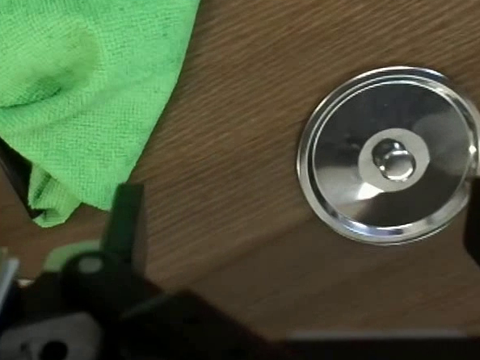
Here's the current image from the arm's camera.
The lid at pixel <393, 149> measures 9.5 cm across.
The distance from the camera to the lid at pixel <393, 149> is 30.6 cm.
